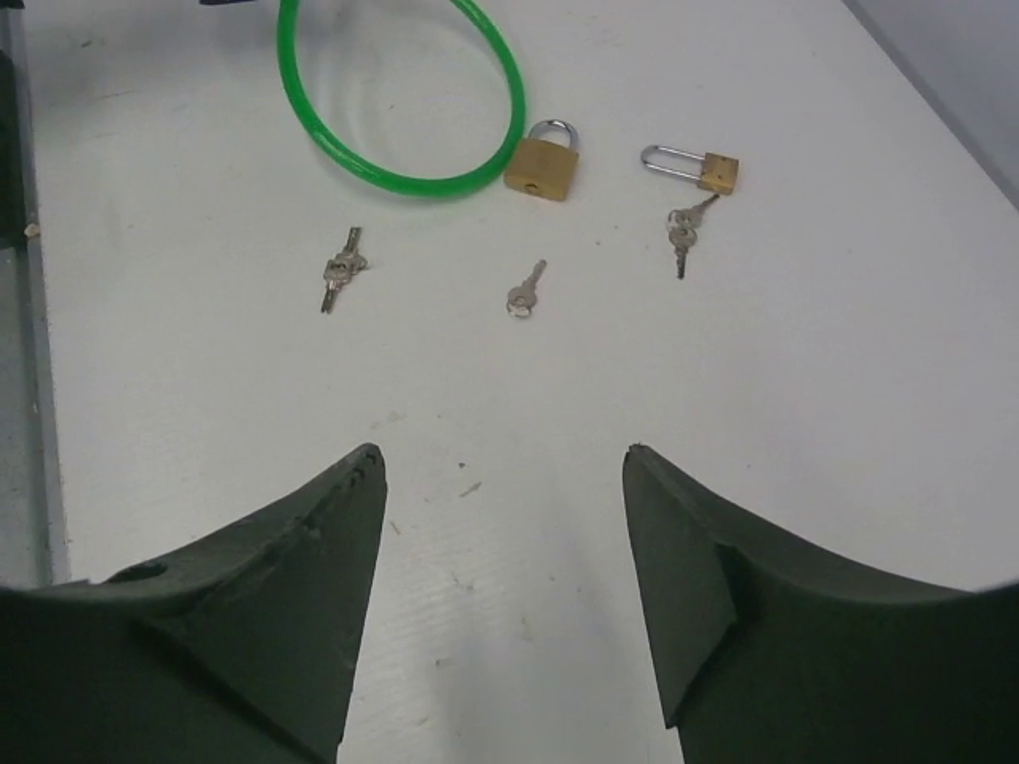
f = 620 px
<question>how wide would u say the padlock at (543, 166) is
Report lengths in cm.</question>
<answer>Approximately 4.6 centimeters</answer>
<question>What's the length of the vector from the key at (521, 298) to the padlock at (543, 166), in cm?</question>
<answer>Approximately 10.7 centimeters</answer>
